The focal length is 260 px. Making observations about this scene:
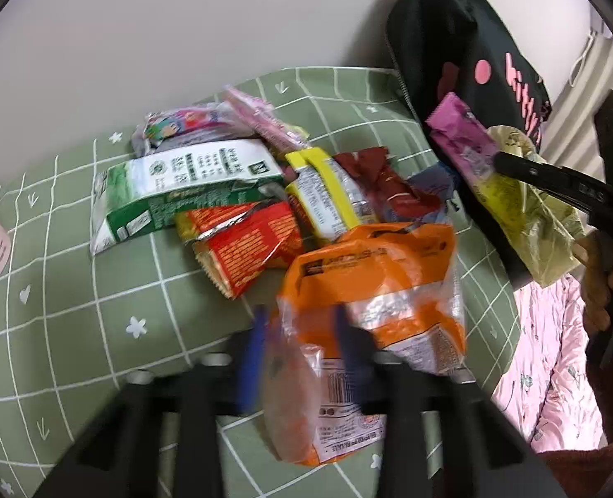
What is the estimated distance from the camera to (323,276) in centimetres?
13.8

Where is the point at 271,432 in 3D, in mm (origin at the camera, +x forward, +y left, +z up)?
(116, 19, -104)

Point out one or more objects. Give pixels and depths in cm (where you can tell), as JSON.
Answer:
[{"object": "orange wrapper", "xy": [367, 268]}, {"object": "green-and-white pack", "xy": [185, 181], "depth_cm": 16.4}, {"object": "red wrapper", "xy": [247, 243], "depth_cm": 16.6}, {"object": "green checked cloth", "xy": [74, 318]}, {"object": "pink wrapper", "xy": [463, 136], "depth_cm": 17.4}]

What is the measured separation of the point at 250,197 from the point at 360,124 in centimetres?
15.4

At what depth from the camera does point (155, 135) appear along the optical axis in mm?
180

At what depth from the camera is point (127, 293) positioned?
0.138m

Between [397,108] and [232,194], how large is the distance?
0.844 ft

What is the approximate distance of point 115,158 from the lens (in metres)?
0.190

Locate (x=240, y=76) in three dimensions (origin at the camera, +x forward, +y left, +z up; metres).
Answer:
(0.226, 0.071, 0.191)

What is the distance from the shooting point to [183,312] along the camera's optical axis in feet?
0.479

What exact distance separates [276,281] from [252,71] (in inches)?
9.04

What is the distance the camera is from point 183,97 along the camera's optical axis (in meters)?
0.212

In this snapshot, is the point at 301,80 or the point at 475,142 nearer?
the point at 475,142

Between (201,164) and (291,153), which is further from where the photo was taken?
(291,153)

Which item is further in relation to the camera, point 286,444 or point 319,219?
point 319,219

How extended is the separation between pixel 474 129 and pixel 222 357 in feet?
0.808

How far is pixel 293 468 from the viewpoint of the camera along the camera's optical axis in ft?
0.355

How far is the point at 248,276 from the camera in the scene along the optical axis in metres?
0.158
